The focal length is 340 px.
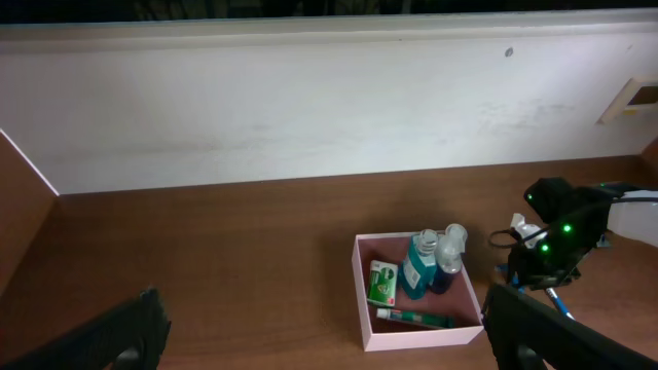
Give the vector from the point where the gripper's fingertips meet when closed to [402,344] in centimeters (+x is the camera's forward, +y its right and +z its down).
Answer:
(48.2, 12.6, 24.2)

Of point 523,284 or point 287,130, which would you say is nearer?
point 523,284

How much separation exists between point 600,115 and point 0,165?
1413 millimetres

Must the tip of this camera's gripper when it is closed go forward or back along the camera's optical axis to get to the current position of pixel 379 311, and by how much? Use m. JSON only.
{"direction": "forward", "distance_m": 0.523}

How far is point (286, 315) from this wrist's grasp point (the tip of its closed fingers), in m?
0.589

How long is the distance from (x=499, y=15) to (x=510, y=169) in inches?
16.76

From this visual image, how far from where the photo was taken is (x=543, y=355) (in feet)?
0.235

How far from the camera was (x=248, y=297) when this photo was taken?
0.659 metres

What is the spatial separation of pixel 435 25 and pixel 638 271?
0.691 metres

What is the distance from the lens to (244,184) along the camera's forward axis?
0.863 metres

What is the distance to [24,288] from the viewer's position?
66.0cm

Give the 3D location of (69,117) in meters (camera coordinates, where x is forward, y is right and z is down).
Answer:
(0.690, -0.546, -0.143)

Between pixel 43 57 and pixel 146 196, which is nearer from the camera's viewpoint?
pixel 43 57

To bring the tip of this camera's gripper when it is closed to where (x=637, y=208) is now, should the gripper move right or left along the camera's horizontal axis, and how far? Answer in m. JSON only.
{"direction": "right", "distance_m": 0.389}

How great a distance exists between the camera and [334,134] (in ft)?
2.613

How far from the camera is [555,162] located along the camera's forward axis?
0.952m

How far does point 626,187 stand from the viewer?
470 millimetres

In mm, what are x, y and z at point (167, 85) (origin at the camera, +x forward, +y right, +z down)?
(667, -328, -201)

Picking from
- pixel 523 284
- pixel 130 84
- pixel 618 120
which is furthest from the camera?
pixel 618 120

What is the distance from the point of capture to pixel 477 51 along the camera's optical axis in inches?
27.18

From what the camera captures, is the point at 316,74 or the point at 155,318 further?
the point at 316,74

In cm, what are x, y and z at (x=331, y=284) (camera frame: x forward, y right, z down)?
(68.3, 0.2, 20.1)

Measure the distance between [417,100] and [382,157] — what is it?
17.7 centimetres

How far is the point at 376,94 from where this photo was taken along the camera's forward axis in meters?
0.732

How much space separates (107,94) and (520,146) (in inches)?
39.42

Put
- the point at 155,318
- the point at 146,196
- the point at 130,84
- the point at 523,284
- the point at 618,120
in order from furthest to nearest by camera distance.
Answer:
the point at 618,120 → the point at 146,196 → the point at 130,84 → the point at 523,284 → the point at 155,318

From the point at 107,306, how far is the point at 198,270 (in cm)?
17.5
